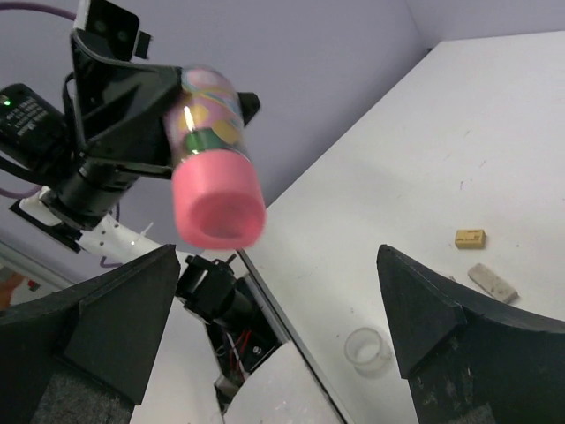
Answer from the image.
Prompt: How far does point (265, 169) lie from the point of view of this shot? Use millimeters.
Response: 838 millimeters or so.

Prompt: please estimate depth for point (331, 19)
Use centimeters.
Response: The camera is 78.4 centimeters from point (331, 19).

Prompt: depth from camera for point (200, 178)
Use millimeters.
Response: Maybe 149 millimeters.

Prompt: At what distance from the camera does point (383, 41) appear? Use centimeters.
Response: Its depth is about 85.3 centimeters.

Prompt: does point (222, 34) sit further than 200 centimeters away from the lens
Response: no

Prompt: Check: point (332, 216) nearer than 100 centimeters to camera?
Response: yes

